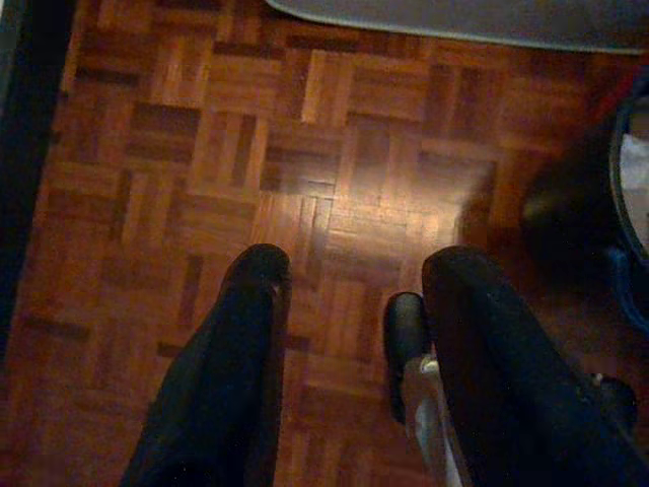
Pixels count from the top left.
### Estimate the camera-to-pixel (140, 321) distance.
65.7 centimeters

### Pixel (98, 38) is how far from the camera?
69.6 centimeters

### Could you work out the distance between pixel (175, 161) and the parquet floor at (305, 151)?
21.5 centimeters

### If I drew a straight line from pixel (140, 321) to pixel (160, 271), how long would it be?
8.6 centimeters

